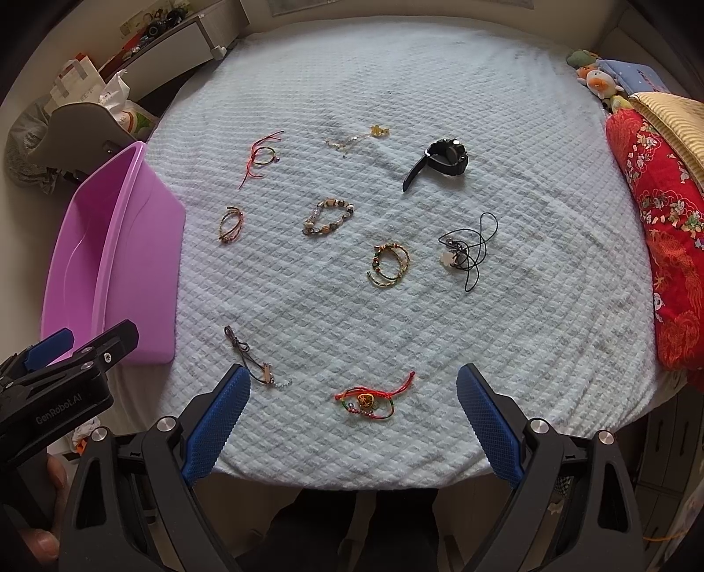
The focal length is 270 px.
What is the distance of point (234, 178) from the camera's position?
443 mm

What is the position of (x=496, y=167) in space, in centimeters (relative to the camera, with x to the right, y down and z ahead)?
(25.6, -23.7, 39.2)

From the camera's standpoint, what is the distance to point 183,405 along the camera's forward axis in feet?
1.142

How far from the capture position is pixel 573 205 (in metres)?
0.359

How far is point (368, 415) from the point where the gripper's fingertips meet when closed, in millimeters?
217

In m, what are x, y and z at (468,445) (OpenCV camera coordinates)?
(0.151, 0.190, 0.294)

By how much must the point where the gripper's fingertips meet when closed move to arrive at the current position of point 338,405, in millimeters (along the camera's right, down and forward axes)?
(-20, 98, 200)

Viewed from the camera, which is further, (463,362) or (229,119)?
(229,119)

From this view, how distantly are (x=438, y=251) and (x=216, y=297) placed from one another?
340mm

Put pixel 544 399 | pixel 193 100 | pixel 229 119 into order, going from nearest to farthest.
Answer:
pixel 544 399 → pixel 229 119 → pixel 193 100

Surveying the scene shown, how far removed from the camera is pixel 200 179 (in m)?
0.454

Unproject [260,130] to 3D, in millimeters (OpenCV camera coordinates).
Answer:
(-196, -359, 470)

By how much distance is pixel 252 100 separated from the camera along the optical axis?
509 millimetres

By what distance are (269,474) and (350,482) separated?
11.5 cm

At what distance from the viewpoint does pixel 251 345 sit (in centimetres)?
36.0

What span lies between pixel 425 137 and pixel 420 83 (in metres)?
0.212

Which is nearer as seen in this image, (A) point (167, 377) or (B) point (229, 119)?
(A) point (167, 377)

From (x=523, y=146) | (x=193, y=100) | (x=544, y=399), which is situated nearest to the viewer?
(x=544, y=399)

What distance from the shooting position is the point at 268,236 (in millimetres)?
401

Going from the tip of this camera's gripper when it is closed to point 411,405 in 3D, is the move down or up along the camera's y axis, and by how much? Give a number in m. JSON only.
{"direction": "down", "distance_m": 0.096}

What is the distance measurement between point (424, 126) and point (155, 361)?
622 millimetres

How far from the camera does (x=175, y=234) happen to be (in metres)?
0.398

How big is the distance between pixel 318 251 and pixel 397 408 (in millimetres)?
240

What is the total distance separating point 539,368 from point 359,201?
365mm

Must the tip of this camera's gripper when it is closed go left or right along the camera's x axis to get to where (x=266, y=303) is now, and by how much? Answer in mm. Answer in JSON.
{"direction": "left", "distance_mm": 123}

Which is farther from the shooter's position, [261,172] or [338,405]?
[261,172]

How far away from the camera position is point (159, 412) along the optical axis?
1.141ft
